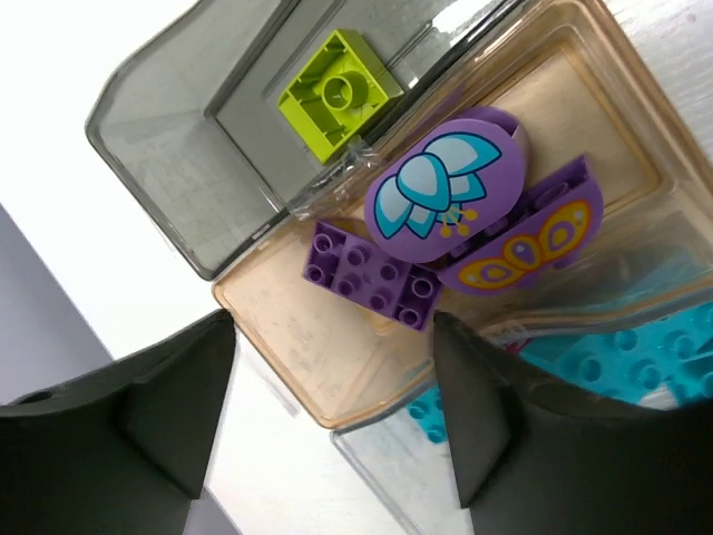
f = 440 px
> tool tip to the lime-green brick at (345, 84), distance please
9.3cm
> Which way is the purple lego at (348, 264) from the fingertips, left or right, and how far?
0.5cm to the right
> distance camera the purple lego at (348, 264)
19.8cm
